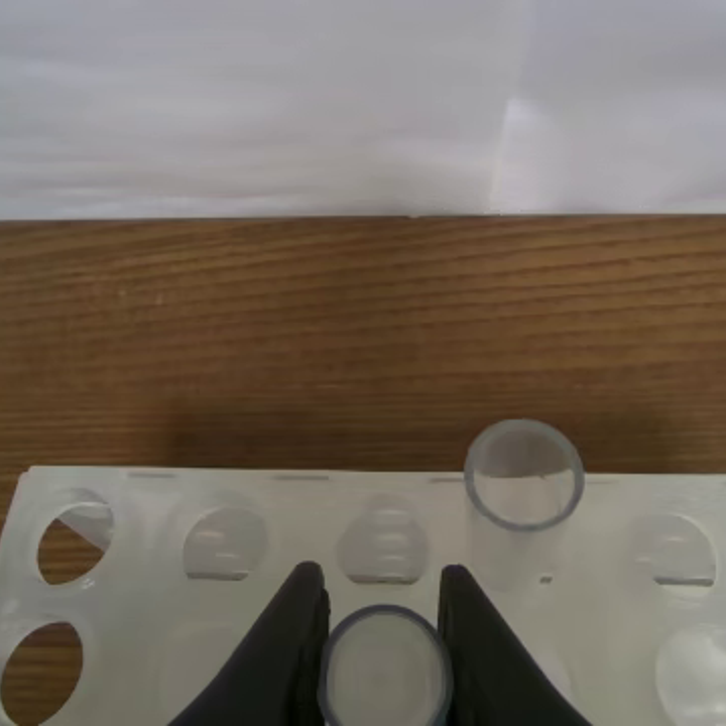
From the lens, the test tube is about 137 millimeters away.
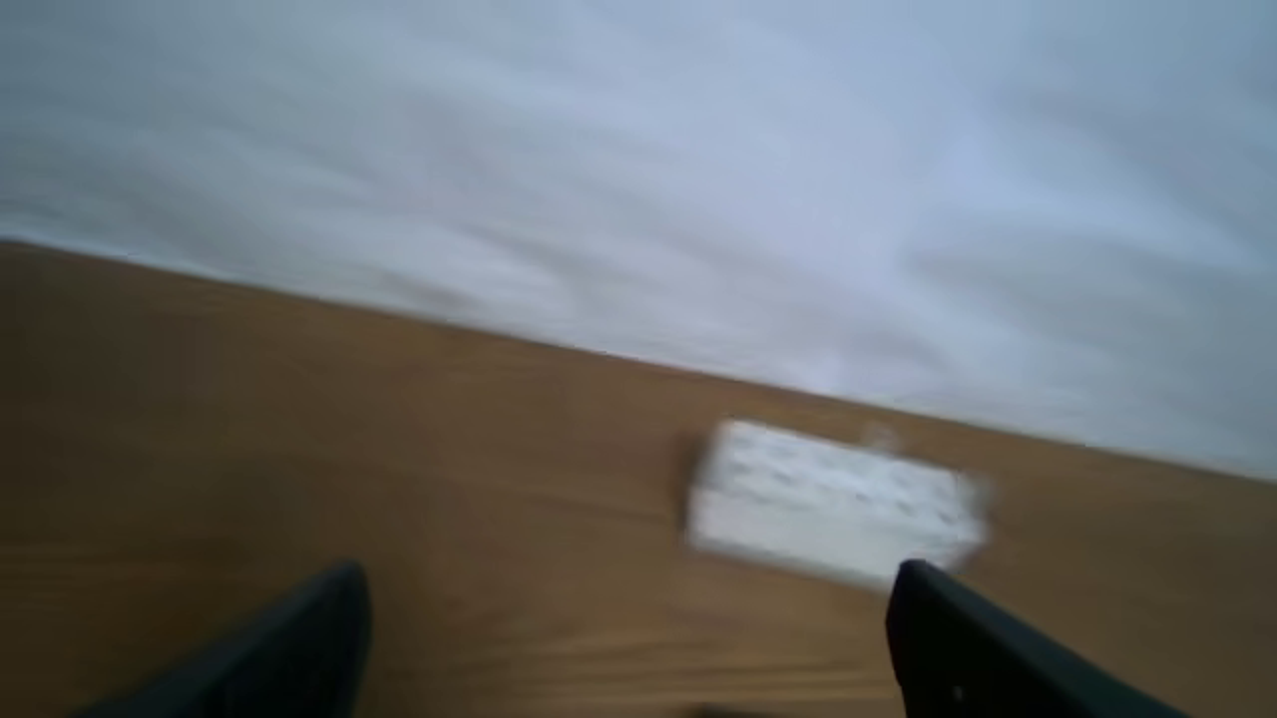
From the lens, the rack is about 434 millimeters away.
